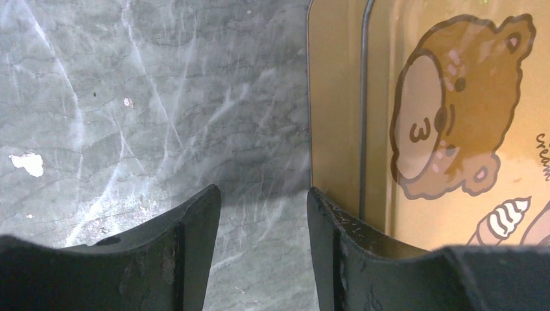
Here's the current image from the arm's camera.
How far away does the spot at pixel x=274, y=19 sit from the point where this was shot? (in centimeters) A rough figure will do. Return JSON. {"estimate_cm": 13}
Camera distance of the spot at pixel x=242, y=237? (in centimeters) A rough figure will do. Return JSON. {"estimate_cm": 17}
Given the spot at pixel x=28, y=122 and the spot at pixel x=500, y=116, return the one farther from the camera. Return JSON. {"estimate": "spot at pixel x=28, y=122"}
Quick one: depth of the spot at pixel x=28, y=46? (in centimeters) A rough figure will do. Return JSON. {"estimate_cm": 12}
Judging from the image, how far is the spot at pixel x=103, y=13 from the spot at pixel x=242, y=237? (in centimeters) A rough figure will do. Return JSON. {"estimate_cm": 13}
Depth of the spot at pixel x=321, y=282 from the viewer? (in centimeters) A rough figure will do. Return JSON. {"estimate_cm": 11}
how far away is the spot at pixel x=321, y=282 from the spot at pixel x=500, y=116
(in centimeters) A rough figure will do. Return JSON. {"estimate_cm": 9}
